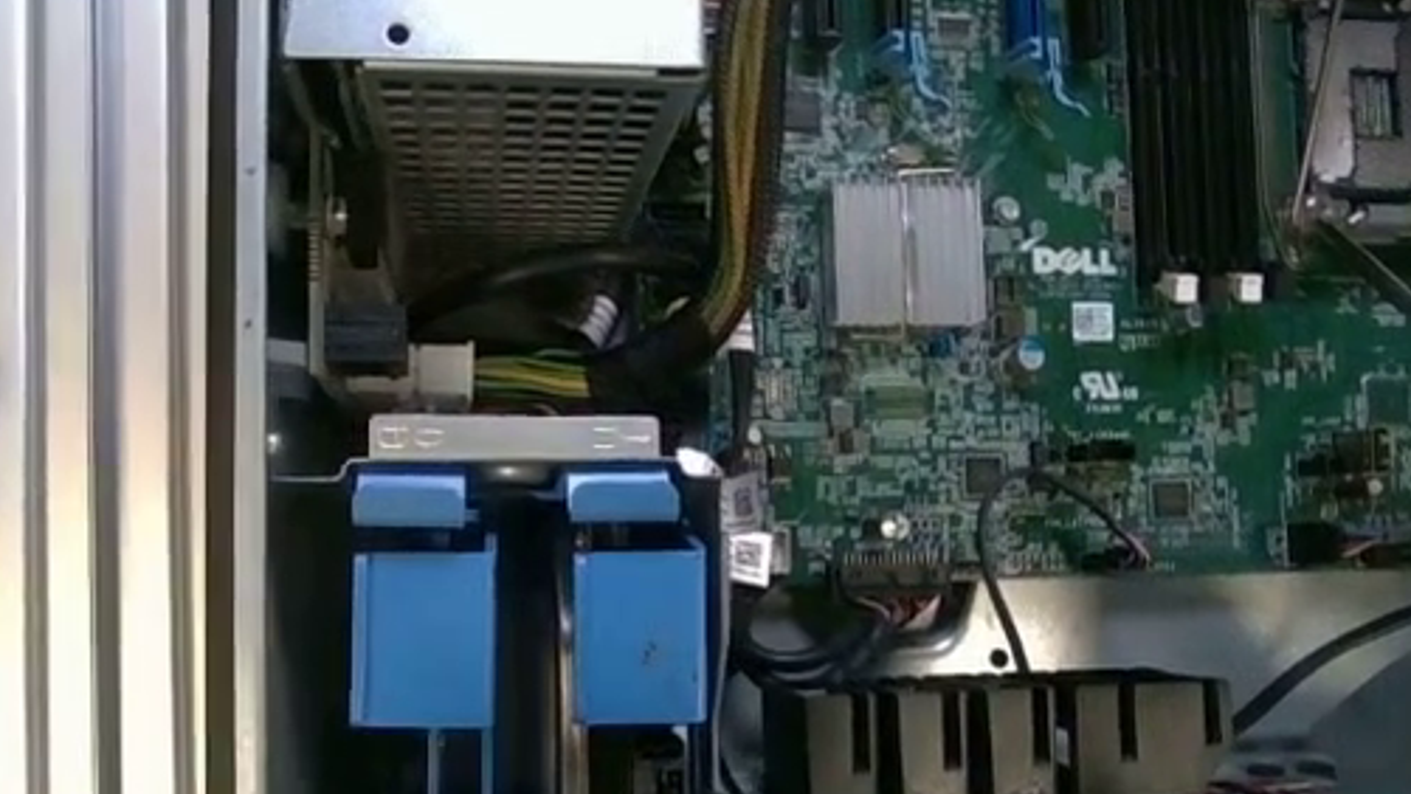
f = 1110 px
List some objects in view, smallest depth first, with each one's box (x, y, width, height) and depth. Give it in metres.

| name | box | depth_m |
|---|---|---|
| black cable bundle | [408, 245, 293, 87] | 0.226 |
| black cable bundle | [729, 586, 234, 107] | 0.295 |
| silver heat sink | [825, 169, 164, 160] | 0.309 |

